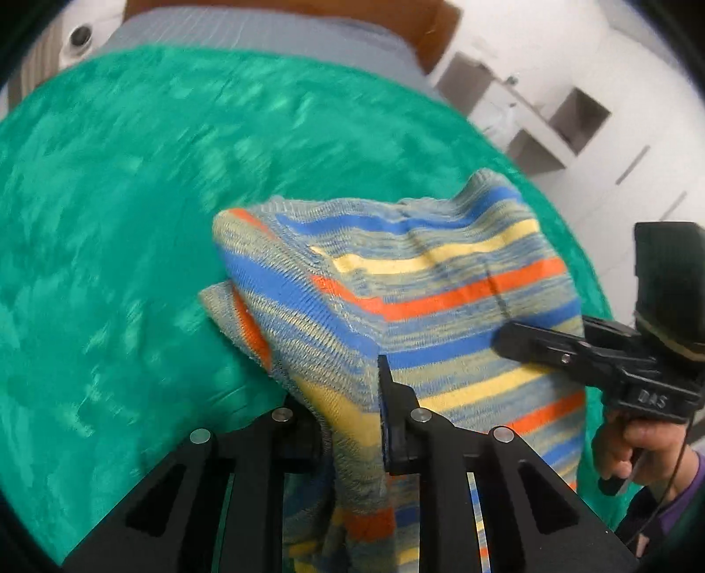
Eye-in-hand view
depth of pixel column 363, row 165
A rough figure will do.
It's roughly 25 cm from the lens.
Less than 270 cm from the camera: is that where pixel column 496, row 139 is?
Yes.
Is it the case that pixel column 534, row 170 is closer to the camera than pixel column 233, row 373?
No.
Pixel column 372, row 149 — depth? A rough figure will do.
Pixel column 372, row 149 sits about 28 cm away.
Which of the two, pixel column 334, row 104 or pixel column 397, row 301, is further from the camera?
Pixel column 334, row 104 is deeper.
